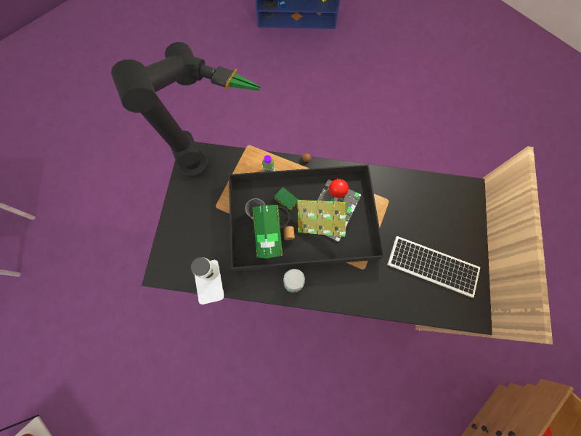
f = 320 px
**please estimate depth for the book near (322, 217)**
1.29 meters

**please estimate depth for the spot at pixel (489, 152)**
2.36 meters

**please estimate depth for the spot at pixel (250, 267)**
1.24 meters

**please estimate depth for the box near (267, 231)**
1.21 meters

**please estimate depth for the spot at pixel (268, 42)**
2.62 meters

**please estimate depth for the keyboard near (434, 267)**
1.31 meters

**Which one is farther, camera-wise: the spot at pixel (22, 274) or the sponge near (286, 198)?**
The spot at pixel (22, 274)

